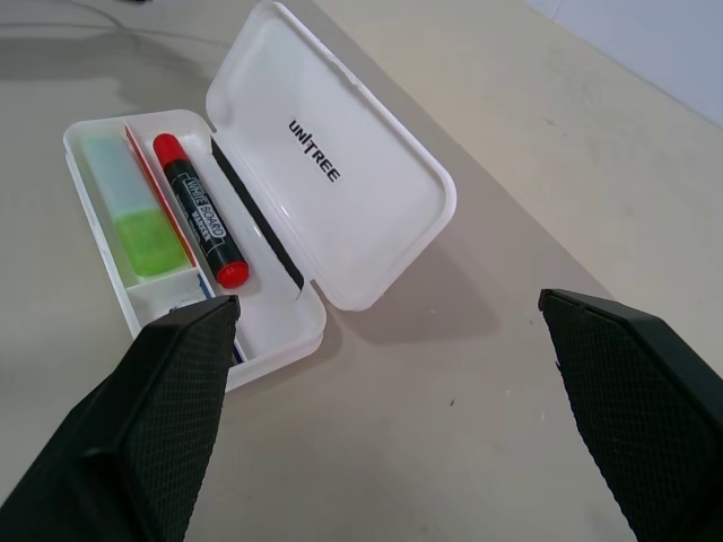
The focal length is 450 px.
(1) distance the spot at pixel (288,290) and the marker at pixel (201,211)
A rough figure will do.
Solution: 3 inches
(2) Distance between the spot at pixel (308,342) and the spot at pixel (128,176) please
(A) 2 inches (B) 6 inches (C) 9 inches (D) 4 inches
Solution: (B) 6 inches
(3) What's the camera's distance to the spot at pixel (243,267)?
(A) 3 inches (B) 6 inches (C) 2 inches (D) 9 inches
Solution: (D) 9 inches
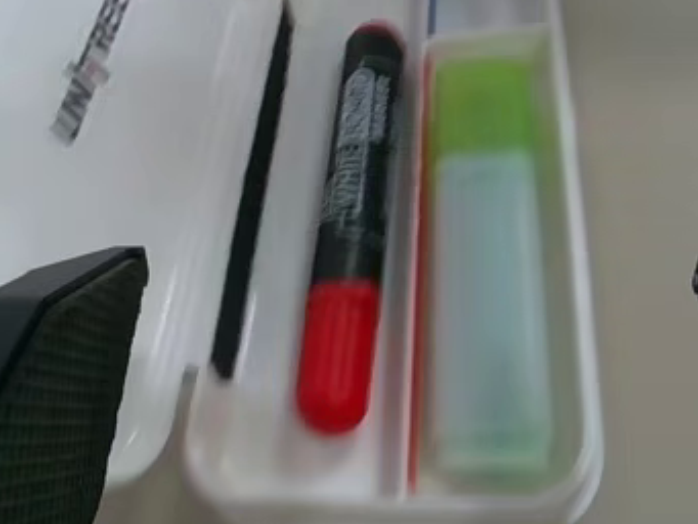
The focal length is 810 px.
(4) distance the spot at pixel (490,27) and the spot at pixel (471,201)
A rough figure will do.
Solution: 3 inches
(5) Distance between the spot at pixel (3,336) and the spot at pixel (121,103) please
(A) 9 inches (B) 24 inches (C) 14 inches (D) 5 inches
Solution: (D) 5 inches
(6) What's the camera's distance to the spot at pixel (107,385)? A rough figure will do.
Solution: 4 inches
